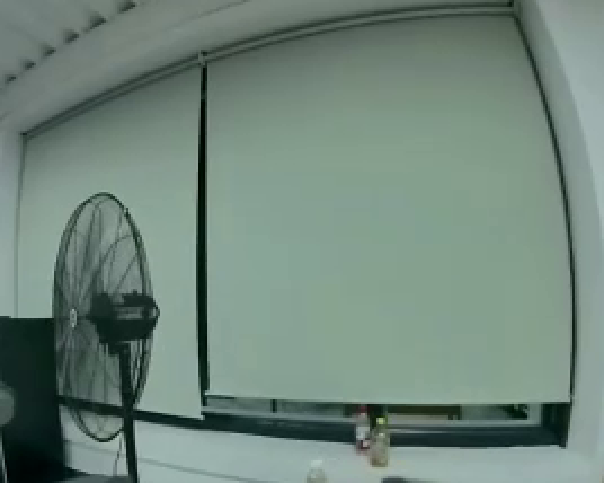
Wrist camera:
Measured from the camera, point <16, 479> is 1.15 meters away.
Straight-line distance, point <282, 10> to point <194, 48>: 0.58 meters.
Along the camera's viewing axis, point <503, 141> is 1.56 meters out.
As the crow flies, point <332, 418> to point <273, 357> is 0.54 meters.
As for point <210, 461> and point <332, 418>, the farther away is point <332, 418>.
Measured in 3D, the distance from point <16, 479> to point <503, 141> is 3.05 meters.
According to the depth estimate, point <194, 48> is 1.97 meters from the camera.
